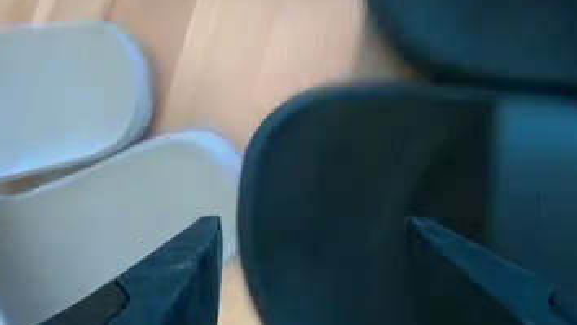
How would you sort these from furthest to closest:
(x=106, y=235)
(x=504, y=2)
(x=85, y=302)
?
(x=106, y=235) → (x=504, y=2) → (x=85, y=302)

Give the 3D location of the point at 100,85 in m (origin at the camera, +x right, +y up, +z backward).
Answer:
(-0.106, 0.043, -0.287)

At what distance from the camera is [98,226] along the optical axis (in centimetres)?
28.6

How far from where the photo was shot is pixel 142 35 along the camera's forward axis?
30.7 cm

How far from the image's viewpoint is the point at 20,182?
29.1 centimetres

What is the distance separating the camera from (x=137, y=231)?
11.19 inches

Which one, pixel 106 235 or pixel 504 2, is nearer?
pixel 504 2

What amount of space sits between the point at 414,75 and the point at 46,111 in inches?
8.23

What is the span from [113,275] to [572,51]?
251 mm

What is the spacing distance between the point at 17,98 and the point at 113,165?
70mm

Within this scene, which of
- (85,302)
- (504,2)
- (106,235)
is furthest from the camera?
(106,235)

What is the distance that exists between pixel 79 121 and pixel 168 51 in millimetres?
66

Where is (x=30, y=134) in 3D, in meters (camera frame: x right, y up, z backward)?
(-0.147, 0.016, -0.288)

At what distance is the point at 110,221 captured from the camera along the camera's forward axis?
28.5 centimetres

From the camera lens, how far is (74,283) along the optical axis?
28.5 centimetres

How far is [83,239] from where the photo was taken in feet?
0.939

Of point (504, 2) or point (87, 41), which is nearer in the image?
point (504, 2)

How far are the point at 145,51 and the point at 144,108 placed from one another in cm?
3.8

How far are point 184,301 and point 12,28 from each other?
277 millimetres

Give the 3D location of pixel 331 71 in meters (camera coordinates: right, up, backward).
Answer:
(0.024, 0.052, -0.304)

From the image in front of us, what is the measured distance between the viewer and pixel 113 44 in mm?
289

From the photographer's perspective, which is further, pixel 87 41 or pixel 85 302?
pixel 87 41

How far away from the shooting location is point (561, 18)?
23.8 centimetres
